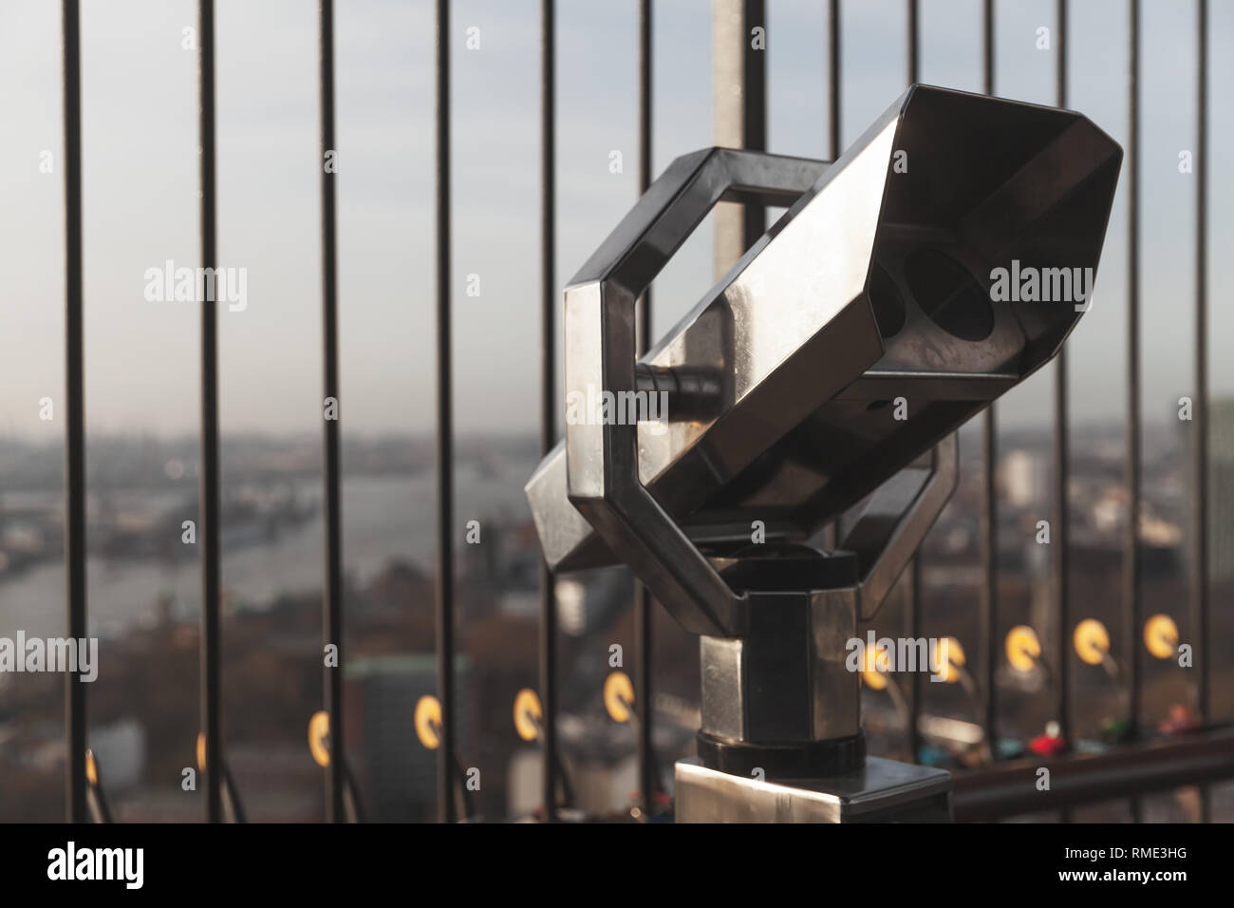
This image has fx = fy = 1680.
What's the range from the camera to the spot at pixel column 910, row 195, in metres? 1.59 m
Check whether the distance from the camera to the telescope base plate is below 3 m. yes
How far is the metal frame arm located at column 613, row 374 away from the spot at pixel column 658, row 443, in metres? 0.13 m
